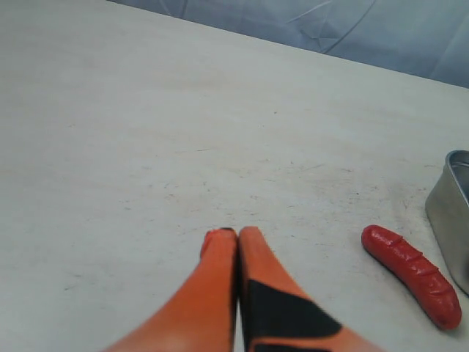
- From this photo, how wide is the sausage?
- about 2.6 centimetres
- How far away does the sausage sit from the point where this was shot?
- about 27.6 centimetres
